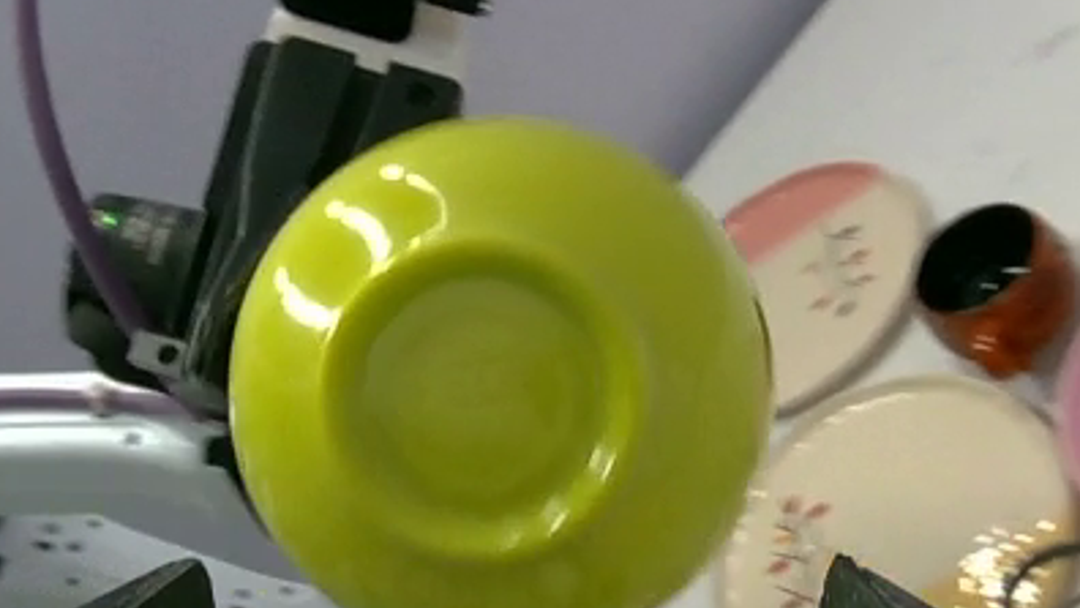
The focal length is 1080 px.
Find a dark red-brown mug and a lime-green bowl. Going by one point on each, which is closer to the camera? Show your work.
Dark red-brown mug: pixel (994, 274), depth ≈ 59.5 cm
Lime-green bowl: pixel (503, 355), depth ≈ 16.9 cm
Compare the depths: 16.9 < 59.5
Closer to the camera: lime-green bowl
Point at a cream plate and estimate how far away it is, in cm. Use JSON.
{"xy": [931, 478], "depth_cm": 58.1}
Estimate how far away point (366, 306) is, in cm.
16.6
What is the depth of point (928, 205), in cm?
69.4
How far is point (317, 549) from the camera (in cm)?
17.9
